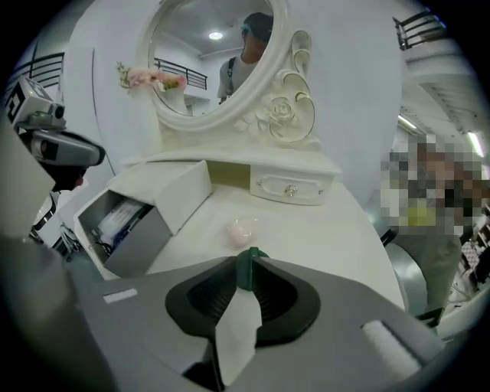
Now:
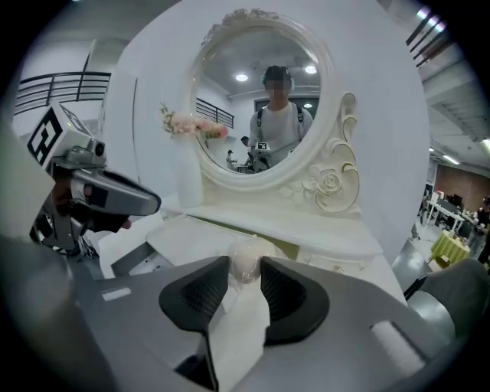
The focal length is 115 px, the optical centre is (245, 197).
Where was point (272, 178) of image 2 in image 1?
[226, 111]
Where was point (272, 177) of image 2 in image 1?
[225, 111]
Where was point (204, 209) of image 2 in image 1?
[163, 154]
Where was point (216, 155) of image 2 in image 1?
[175, 105]
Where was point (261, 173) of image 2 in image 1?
[216, 110]
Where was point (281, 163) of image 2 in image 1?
[232, 96]
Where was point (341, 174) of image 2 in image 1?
[295, 104]
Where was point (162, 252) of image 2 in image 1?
[123, 192]
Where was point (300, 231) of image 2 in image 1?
[251, 155]
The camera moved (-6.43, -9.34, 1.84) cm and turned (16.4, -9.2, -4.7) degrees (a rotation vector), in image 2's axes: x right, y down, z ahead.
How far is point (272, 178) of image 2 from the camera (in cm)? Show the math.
In image 1: (226, 111)
Lens distortion: too large to triangulate
Estimated depth ≈ 31.1 cm
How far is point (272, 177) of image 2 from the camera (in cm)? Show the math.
In image 1: (225, 111)
Lens distortion: too large to triangulate
Estimated depth ≈ 31.1 cm
